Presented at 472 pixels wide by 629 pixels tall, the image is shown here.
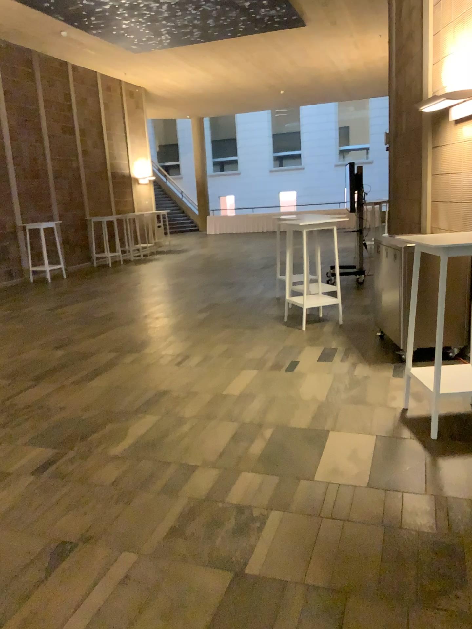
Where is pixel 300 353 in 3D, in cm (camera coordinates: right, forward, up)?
(61, 491, -43)

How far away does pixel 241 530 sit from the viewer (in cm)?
241

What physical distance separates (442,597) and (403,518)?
0.48 metres

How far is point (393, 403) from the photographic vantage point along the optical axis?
146 inches

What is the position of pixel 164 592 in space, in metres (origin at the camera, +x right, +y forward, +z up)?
(-0.28, 2.06, -1.12)

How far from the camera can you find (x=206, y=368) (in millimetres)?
4656

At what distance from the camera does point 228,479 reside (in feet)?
9.34

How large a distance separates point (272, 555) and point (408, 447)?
121 cm

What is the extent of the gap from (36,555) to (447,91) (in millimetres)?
4643

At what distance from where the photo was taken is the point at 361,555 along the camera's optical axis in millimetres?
2211

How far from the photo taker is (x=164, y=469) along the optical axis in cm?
299

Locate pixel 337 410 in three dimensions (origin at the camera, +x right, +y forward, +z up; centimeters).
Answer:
(71, 365, -71)

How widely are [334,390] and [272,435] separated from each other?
0.87 metres

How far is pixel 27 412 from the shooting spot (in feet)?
12.8

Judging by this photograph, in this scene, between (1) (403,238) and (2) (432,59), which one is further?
(2) (432,59)

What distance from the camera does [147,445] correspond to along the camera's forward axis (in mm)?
3297

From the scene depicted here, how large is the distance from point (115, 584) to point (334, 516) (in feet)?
3.37

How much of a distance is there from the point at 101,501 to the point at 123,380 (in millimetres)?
1795

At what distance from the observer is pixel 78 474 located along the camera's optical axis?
9.85ft
